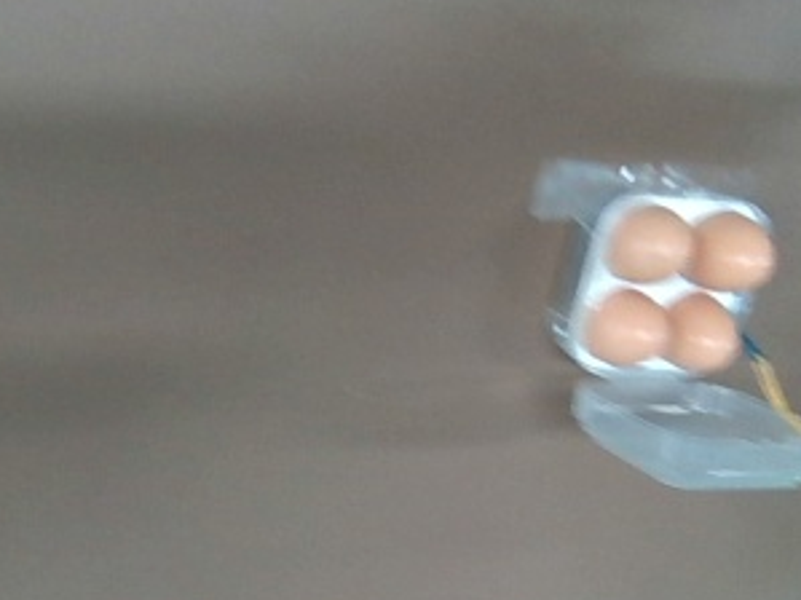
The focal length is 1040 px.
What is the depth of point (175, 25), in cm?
46.1
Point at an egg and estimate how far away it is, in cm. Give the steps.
Position in the image: (628, 325)
Edge pixels: (588, 328), (668, 328)
Size in pixels = 668 − 588 = 80 px
Physical size ≈ 4.1 cm
Distance from the camera = focal length × physical size ÷ size in pixels = 1040 × 4.1 ÷ 80 = 53.3 cm
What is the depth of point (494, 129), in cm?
52.3
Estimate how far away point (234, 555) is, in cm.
60.0
